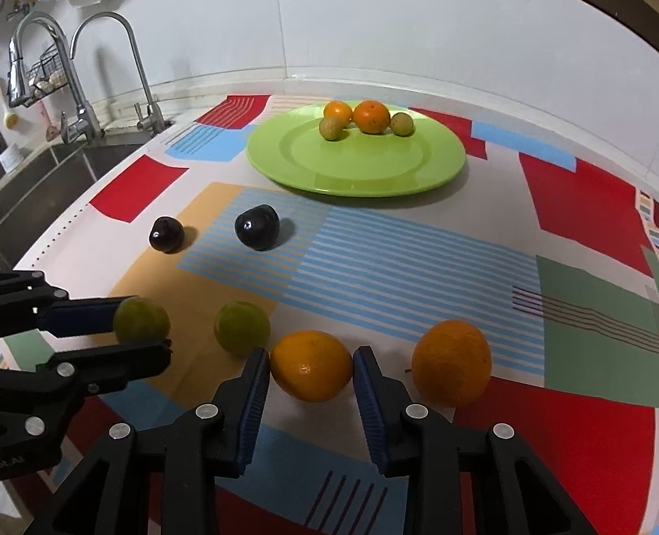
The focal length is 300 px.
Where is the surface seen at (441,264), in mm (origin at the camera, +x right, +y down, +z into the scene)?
(75, -2, 190)

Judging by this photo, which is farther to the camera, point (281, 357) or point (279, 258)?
point (279, 258)

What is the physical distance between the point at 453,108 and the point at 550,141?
141 millimetres

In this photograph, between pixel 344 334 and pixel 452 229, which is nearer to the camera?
pixel 344 334

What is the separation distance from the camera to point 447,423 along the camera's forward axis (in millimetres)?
71

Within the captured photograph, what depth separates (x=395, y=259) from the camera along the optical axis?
19.3 centimetres

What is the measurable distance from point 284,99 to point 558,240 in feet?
1.264

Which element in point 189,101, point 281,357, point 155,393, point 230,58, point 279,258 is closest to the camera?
point 281,357

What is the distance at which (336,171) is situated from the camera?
0.259 m

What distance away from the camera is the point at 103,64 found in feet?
1.405

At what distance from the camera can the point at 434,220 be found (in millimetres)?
219

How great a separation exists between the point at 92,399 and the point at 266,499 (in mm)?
120

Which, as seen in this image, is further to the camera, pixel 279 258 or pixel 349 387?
pixel 279 258

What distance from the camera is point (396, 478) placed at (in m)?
0.108

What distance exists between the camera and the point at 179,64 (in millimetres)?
407

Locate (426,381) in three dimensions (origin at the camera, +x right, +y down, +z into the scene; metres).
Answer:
(0.042, 0.049, 0.118)

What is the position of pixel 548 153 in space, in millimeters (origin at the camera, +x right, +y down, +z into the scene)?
(285, -148, 289)

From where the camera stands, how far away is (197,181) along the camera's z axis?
0.270 m

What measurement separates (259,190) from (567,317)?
0.867 feet

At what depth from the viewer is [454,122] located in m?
0.323

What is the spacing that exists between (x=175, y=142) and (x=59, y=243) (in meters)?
0.193

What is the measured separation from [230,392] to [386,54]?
0.408 m

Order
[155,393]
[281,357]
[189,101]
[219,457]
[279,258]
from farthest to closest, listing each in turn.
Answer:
1. [189,101]
2. [279,258]
3. [155,393]
4. [281,357]
5. [219,457]
